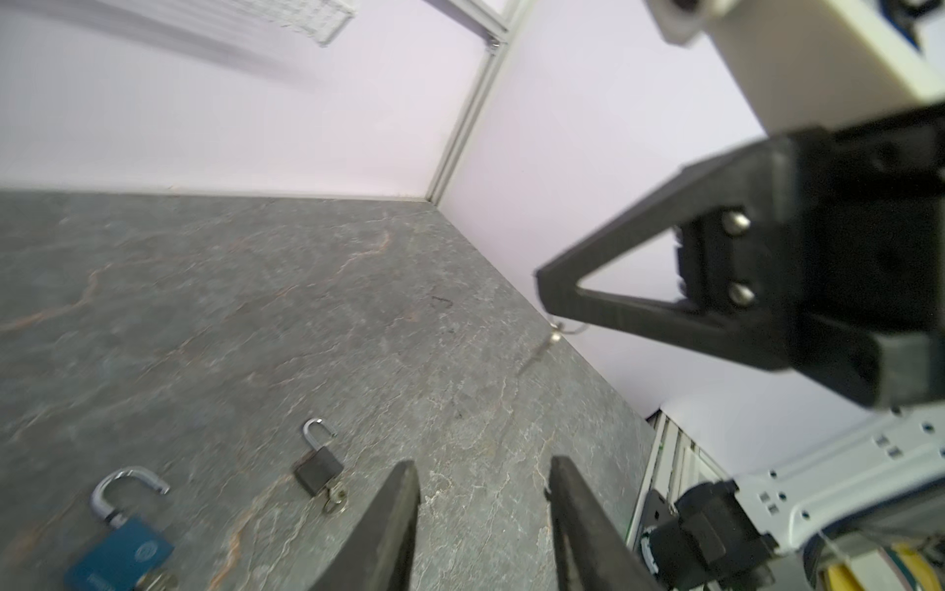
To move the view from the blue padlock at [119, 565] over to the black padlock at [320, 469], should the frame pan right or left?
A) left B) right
B) right
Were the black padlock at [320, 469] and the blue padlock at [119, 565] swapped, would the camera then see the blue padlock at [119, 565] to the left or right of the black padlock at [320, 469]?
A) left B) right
B) right
